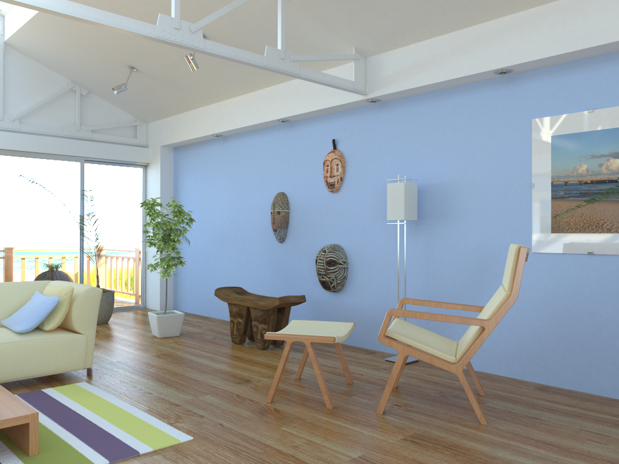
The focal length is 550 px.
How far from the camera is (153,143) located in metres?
7.51

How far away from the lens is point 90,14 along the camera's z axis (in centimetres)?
312

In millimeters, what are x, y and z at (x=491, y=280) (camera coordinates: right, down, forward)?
(1354, 365, 4123)

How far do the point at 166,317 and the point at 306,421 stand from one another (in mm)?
2777

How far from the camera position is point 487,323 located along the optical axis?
9.92ft

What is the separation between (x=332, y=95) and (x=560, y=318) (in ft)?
8.82

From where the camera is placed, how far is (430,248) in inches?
178

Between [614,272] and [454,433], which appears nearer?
[454,433]

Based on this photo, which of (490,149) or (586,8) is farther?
(490,149)

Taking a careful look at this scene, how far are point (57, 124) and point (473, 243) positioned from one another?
5289mm

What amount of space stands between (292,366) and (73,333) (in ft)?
5.34

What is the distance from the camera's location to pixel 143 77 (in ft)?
20.6

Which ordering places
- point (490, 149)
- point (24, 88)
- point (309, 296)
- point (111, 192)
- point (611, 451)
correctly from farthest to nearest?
point (111, 192)
point (24, 88)
point (309, 296)
point (490, 149)
point (611, 451)

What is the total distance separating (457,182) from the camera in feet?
14.2

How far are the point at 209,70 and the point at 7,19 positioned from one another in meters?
2.57

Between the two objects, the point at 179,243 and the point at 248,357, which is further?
the point at 179,243

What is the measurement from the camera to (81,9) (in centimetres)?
308

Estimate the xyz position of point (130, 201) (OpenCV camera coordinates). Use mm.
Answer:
(-2440, -420, 7521)

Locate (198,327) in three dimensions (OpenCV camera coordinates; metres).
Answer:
(-1.22, 1.05, 6.08)

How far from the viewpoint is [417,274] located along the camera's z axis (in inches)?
181

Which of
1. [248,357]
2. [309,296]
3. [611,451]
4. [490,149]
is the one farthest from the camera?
[309,296]

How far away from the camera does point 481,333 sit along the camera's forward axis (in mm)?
3083

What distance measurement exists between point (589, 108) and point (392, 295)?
6.92 ft
